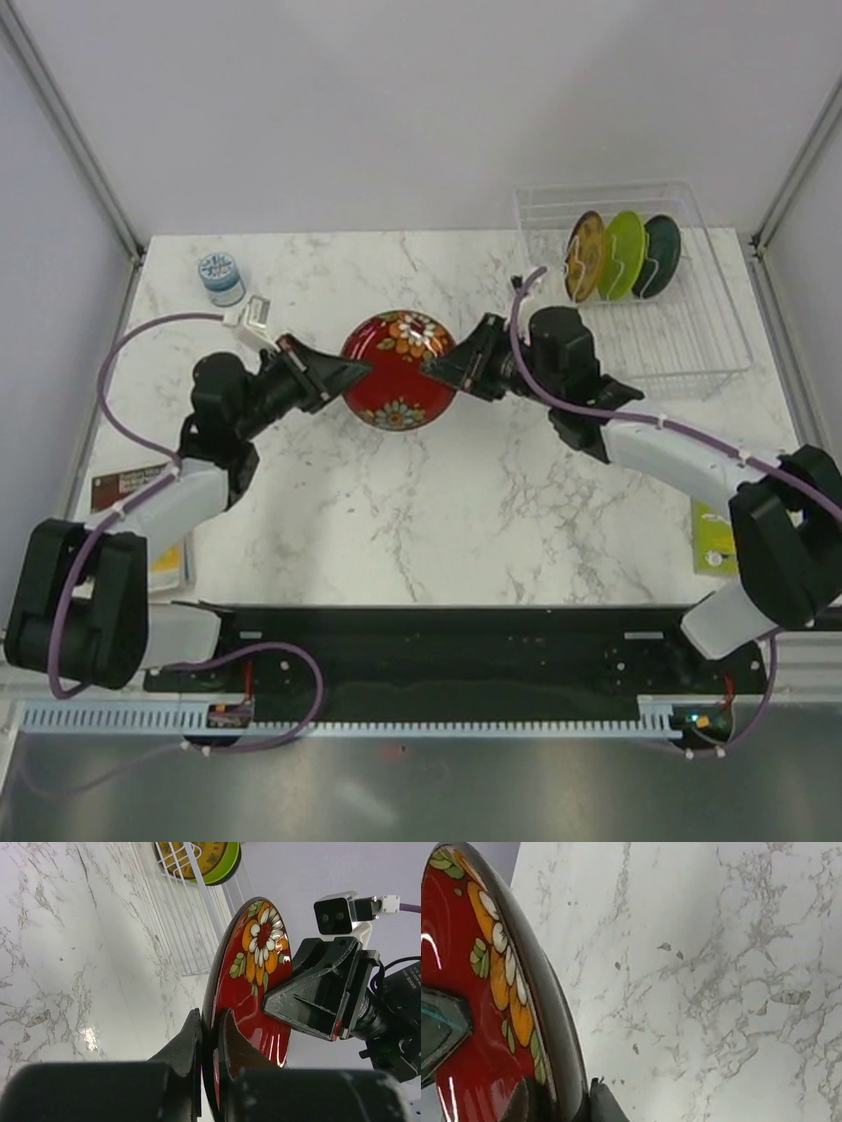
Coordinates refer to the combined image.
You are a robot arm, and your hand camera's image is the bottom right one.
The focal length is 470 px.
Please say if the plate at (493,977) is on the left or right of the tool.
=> left
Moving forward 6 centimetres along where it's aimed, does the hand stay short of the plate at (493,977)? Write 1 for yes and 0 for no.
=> 0
